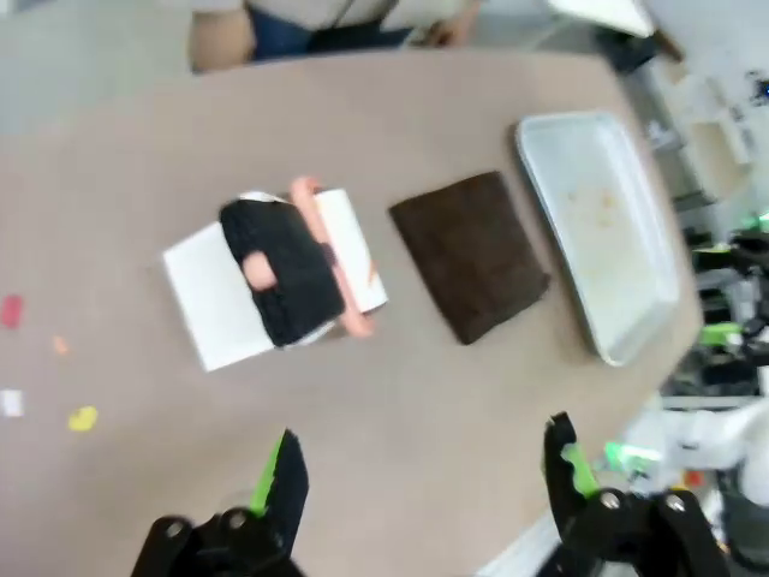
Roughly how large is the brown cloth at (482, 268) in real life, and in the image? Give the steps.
Real span ≈ 16.1 cm
Endpoints: (443, 189), (508, 319)
Apparent span = √((508 - 443)² + (319 - 189)²) = 145 px
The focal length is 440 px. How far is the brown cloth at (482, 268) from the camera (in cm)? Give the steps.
Depth = focal length × real span / apparent span = 440 × 16.1 / 145 = 48.9 cm
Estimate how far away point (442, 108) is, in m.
0.503
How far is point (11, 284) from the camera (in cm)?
26.2
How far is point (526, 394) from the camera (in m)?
0.492
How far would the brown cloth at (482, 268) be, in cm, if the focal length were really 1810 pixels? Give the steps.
Depth = focal length × real span / apparent span = 1810 × 16.1 / 145 = 201.0 cm
